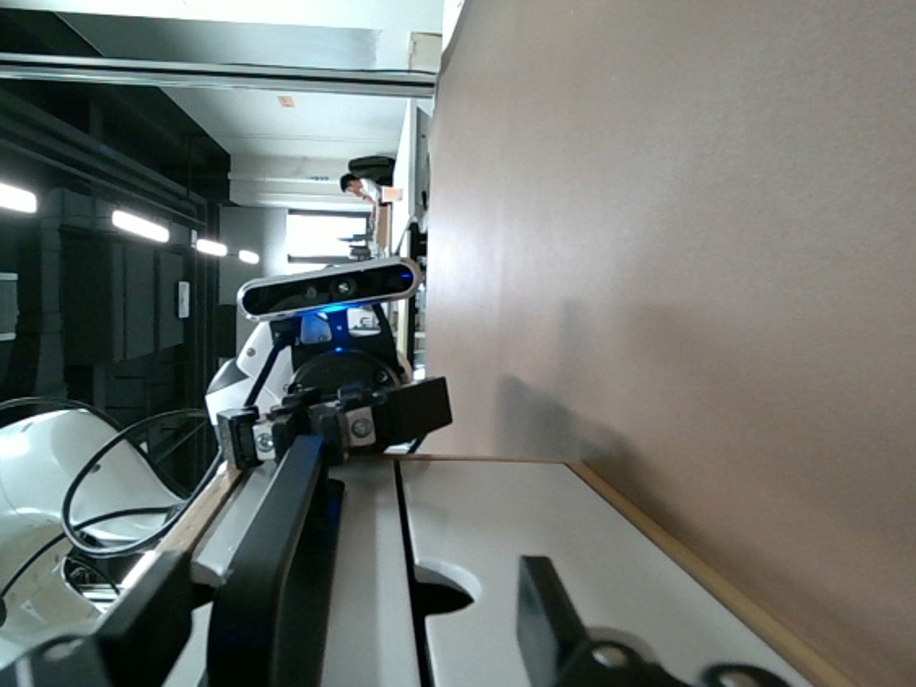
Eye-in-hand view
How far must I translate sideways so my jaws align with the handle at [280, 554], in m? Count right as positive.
-0.017
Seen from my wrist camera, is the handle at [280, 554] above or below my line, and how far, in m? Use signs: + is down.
-0.013
